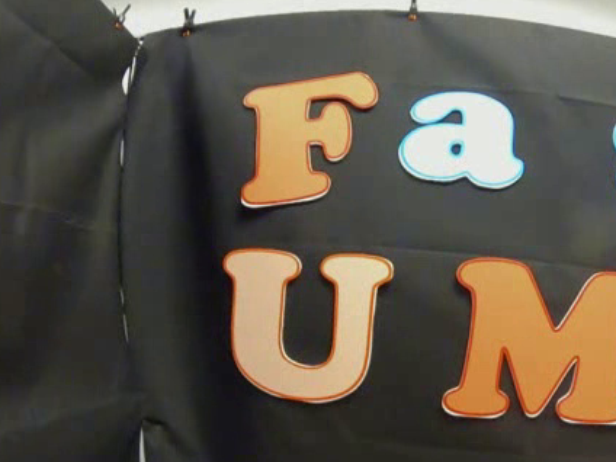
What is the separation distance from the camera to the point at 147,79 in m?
1.09

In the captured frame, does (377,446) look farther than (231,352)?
No

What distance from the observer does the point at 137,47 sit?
112.2cm

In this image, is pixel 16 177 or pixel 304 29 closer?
pixel 16 177

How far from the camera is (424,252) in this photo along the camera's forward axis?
2.642 feet

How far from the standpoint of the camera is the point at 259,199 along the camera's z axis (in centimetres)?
94.0

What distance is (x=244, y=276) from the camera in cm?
91.3

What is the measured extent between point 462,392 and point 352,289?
0.941 feet

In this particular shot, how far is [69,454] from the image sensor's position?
2.240 feet

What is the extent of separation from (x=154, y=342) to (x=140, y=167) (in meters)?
0.45

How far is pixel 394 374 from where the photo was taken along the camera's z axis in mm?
764

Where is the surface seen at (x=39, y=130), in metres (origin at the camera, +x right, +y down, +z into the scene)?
(-0.512, -0.251, 0.780)

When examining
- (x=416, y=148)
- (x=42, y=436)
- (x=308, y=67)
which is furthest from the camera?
(x=308, y=67)

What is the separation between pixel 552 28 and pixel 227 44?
749 mm

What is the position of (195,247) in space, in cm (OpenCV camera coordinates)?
(-24.4, 3.4, 99.4)

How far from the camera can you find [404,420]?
73.6cm

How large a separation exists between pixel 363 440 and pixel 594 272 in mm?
548

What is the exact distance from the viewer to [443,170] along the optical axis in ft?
2.75

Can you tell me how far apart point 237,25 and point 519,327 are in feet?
3.33

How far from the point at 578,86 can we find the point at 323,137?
54.6 centimetres

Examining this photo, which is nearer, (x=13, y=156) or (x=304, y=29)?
(x=13, y=156)

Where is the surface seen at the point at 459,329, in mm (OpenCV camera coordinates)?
(261, 185, 751)

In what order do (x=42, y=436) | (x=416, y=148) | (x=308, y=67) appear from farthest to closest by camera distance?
(x=308, y=67) > (x=416, y=148) > (x=42, y=436)
